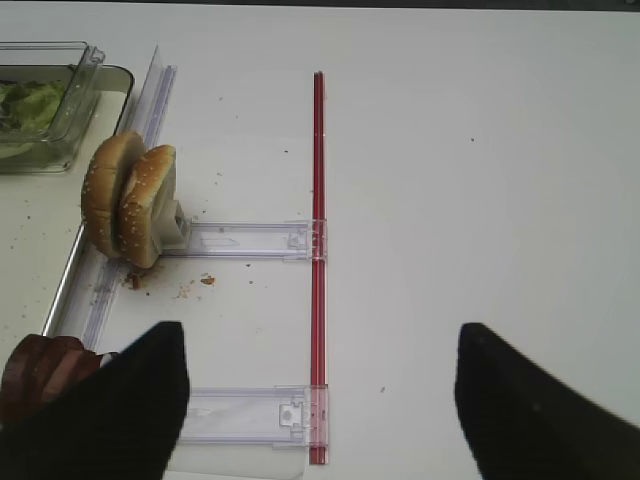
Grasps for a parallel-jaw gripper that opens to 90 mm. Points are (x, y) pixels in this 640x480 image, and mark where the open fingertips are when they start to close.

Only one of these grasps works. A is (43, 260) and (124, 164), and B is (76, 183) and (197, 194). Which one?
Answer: B

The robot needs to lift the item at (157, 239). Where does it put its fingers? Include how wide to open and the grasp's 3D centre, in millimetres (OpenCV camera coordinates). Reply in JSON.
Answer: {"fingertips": [[77, 199], [188, 185]], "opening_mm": 76, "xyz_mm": [-135, -24, 350]}

